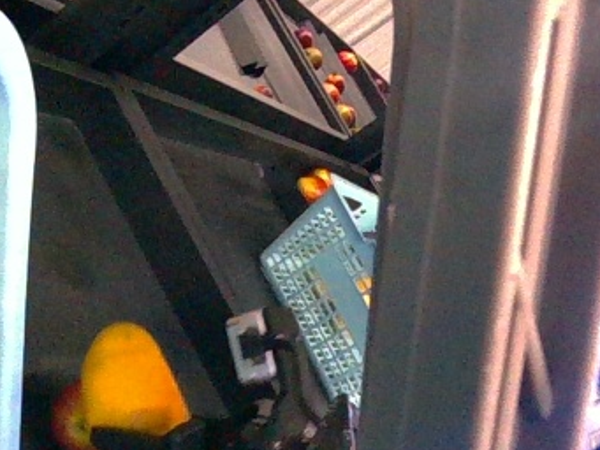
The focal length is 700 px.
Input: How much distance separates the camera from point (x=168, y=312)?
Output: The camera is 79.3 cm from point (x=168, y=312).
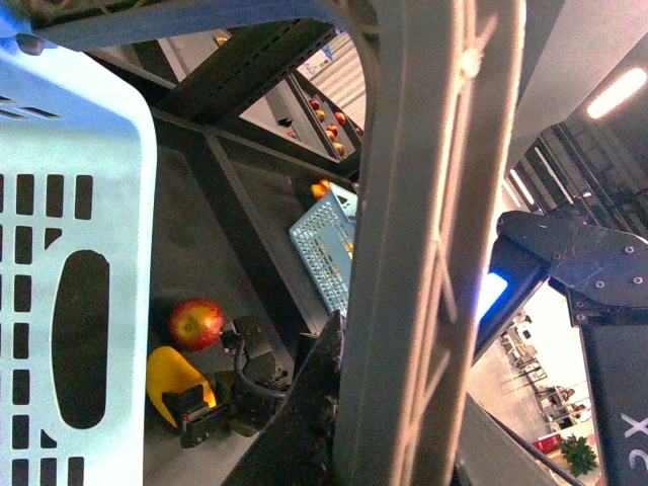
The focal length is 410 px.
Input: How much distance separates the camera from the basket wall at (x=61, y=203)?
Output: The camera is 22.2 cm from the basket wall at (x=61, y=203).
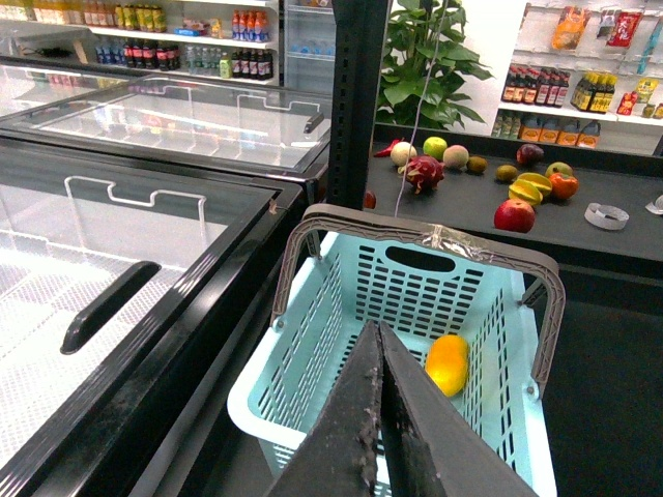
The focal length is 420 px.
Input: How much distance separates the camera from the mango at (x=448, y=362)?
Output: The camera is 61.1 cm from the mango at (x=448, y=362).
